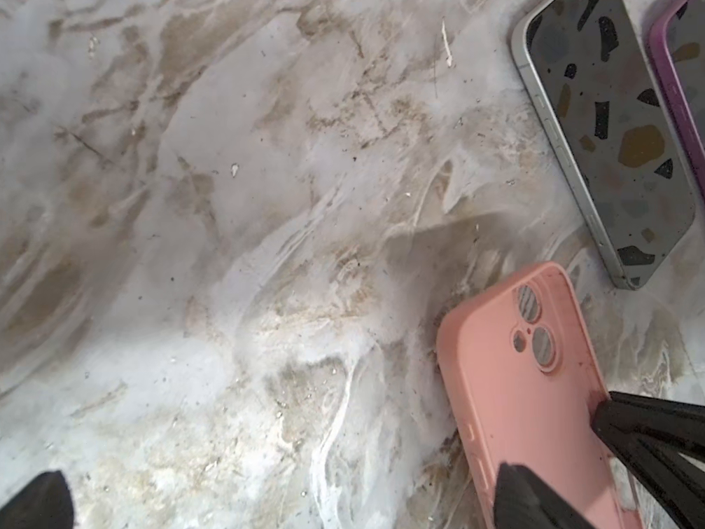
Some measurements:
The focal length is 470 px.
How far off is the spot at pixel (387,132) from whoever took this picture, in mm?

196 mm.

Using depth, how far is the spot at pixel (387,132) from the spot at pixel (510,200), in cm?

7.3 cm.

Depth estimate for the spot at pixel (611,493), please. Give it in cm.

22.5 cm.

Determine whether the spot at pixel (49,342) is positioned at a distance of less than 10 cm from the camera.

No.

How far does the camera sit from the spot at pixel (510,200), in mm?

234 mm.

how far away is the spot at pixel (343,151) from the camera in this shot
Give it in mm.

186 mm.

